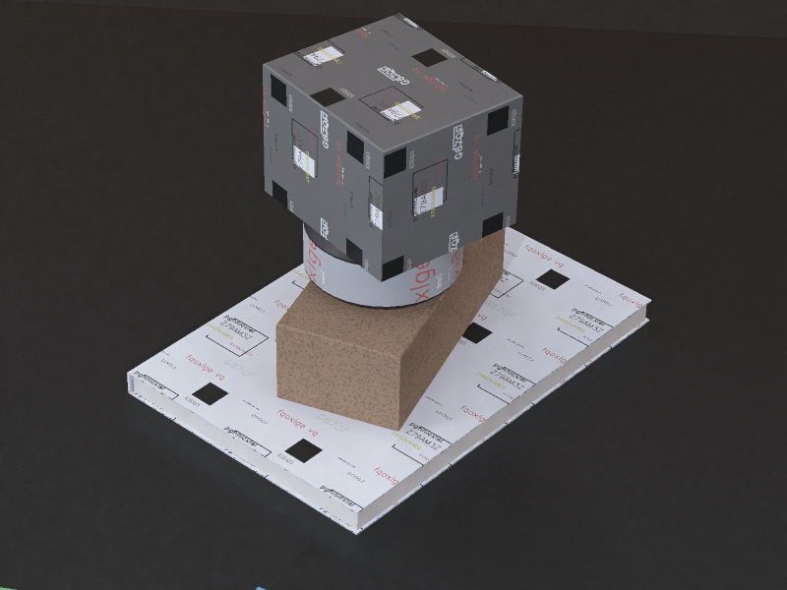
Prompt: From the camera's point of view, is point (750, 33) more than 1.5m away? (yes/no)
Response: yes

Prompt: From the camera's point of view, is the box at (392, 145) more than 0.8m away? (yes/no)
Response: yes

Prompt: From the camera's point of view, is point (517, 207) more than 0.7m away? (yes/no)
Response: yes

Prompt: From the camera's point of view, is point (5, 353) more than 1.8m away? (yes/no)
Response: no

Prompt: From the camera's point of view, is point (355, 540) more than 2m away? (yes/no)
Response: no

